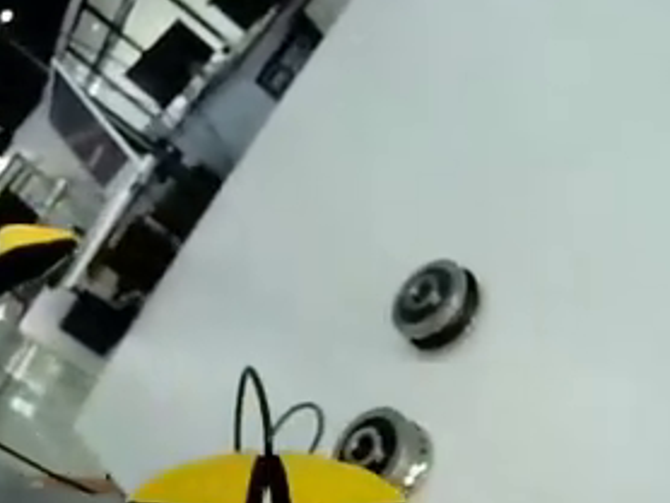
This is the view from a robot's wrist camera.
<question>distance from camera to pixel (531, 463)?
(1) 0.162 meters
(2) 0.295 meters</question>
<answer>1</answer>
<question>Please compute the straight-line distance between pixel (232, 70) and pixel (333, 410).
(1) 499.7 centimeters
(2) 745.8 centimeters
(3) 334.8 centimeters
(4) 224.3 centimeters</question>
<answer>4</answer>
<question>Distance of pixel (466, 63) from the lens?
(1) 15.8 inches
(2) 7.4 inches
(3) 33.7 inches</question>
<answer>1</answer>
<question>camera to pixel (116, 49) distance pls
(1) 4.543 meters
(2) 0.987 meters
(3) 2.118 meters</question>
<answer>1</answer>
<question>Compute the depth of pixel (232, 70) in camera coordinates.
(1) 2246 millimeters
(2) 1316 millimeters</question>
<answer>1</answer>
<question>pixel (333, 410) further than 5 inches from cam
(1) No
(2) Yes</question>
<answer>2</answer>
